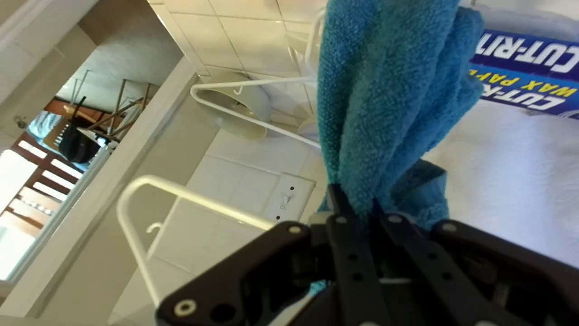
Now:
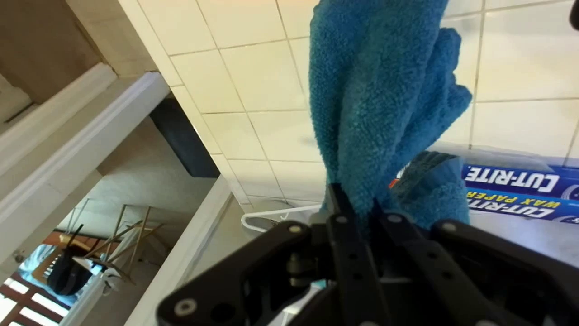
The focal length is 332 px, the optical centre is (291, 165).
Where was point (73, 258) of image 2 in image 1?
[78, 129]
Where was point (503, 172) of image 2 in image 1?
[509, 40]
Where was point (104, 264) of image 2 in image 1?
[107, 137]
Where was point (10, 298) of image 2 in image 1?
[31, 161]
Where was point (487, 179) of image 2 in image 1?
[484, 49]
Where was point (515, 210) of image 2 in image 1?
[513, 97]
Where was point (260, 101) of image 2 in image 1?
out of view
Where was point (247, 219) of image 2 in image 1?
[199, 92]
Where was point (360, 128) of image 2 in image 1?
moved
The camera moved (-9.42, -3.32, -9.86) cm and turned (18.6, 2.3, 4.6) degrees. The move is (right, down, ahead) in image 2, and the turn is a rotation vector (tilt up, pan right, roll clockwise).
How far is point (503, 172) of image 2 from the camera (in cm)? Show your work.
In image 1: (509, 40)
Lens distortion: small
With the camera's turn undone = (509, 40) rotated by (-18.6, -2.3, -4.6) degrees = (471, 140)
Disparity in x = 471 − 503 = -32 px
Pixels from centre = 471 − 291 = 180 px
Depth = (focal length × move right − pixels from centre × move ahead) / disparity = (332 × (-9.42) − 180 × (-9.86)) / (-32) = (-3127.44 − (-1774.8)) / (-32) = -1352.64 / (-32) = 42.3 cm
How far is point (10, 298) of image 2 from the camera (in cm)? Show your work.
In image 1: (31, 161)
Lens distortion: small
With the camera's turn undone = (31, 161) rotated by (-18.6, -2.3, -4.6) degrees = (-4, 298)
Disparity in x = -4 − 10 = -14 px
Pixels from centre = -4 − 291 = -295 px
Depth = (focal length × move right − pixels from centre × move ahead) / disparity = (332 × (-9.42) − (-295) × (-9.86)) / (-14) = (-3127.44 − 2908.7) / (-14) = -6036.14 / (-14) = 431.2 cm
